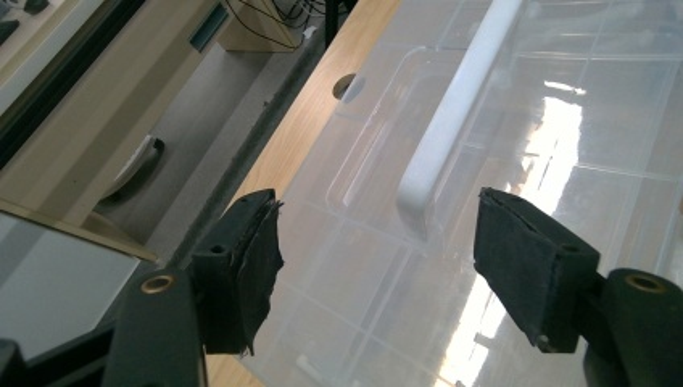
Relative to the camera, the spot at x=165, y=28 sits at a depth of 4.1 feet.
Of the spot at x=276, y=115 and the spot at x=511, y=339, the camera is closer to the spot at x=511, y=339.
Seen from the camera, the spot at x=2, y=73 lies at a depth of 3.1 feet.
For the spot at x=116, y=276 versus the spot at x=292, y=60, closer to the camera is the spot at x=116, y=276.
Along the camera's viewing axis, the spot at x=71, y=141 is 3.7 feet out.
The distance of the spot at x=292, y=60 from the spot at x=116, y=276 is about 3.9 feet.
